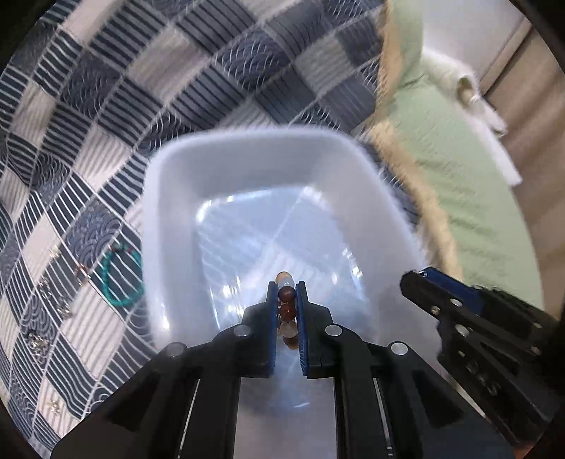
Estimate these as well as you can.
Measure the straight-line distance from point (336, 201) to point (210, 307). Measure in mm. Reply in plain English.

About 179 millimetres apart.

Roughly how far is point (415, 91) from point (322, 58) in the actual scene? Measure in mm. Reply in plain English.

Roughly 212 millimetres in a straight line.

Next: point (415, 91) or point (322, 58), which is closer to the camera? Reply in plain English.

The closer one is point (322, 58).

